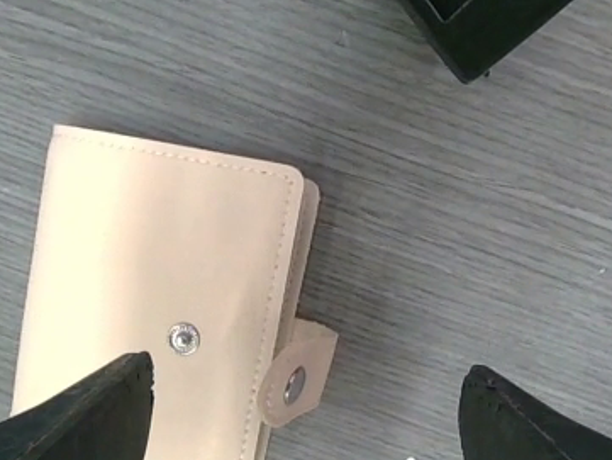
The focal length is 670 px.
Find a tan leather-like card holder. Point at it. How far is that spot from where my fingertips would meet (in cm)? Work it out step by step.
Where the fingertips would meet: at (302, 378), depth ≈ 14.9 cm
Tan leather-like card holder: at (170, 248), depth ≈ 18.1 cm
Ahead = object depth - fingertip depth = 18.1 - 14.9 = 3.2 cm
Right of the fingertips ≈ -3.6 cm
Down from the fingertips ≈ -3.1 cm
Straight-line distance = √(ahead² + right² + down²) = √(3.2² + (-3.6)² + (-3.1)²) = 5.7 cm
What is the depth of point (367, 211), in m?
0.199
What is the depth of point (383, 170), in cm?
19.7
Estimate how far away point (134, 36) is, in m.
0.194
